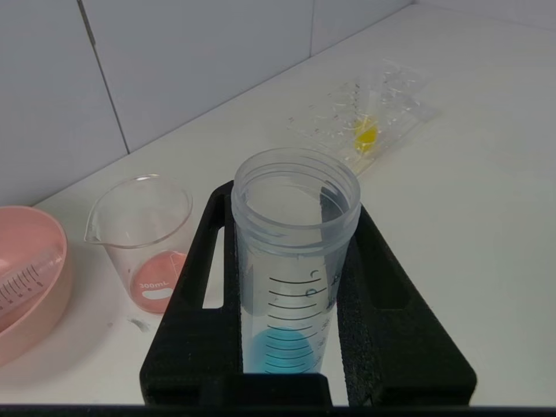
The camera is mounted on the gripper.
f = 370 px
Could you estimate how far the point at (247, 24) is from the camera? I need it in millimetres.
559

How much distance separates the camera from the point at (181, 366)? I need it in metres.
0.065

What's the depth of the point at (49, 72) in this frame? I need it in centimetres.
37.6

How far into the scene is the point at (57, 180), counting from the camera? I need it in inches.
17.5

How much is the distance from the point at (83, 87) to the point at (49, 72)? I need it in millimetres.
41

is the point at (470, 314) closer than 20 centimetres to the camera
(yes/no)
no

